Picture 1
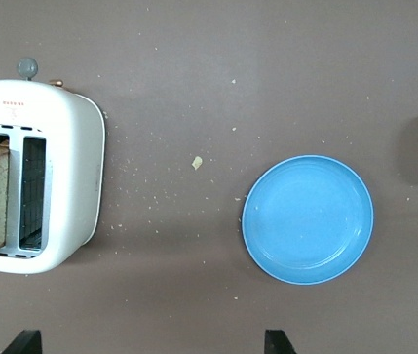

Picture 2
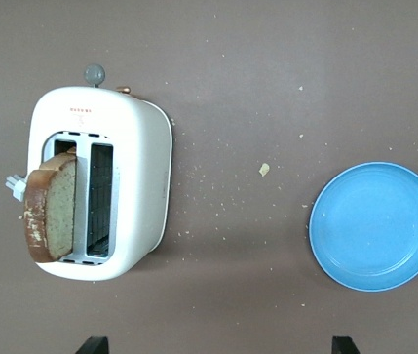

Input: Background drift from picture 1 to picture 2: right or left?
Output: right
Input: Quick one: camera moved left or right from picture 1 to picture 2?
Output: left
